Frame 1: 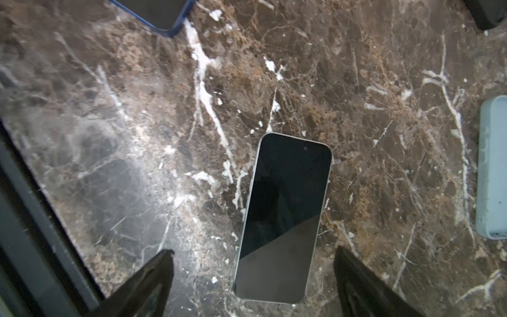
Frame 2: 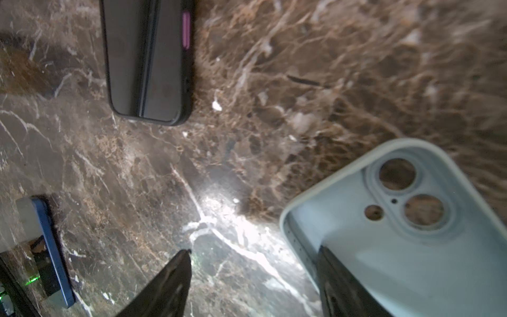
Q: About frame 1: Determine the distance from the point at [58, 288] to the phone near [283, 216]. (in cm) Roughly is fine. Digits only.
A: 20
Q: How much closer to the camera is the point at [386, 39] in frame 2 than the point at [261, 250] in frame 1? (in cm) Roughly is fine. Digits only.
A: 10
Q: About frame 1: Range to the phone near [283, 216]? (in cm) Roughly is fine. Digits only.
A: 17
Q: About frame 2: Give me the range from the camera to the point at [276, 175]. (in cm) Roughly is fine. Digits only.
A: 10
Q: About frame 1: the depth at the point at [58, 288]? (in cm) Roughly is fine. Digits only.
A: 15
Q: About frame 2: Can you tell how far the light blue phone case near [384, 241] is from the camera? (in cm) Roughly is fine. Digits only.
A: 8
